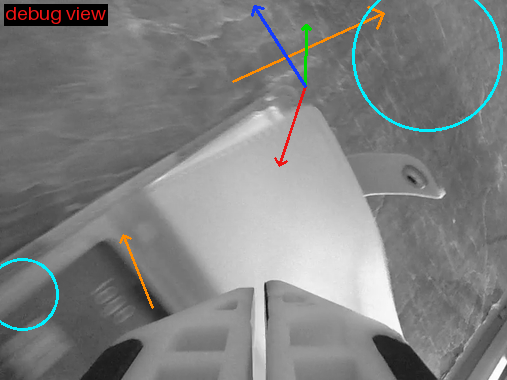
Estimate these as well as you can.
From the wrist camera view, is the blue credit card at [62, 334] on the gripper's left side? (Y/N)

Y

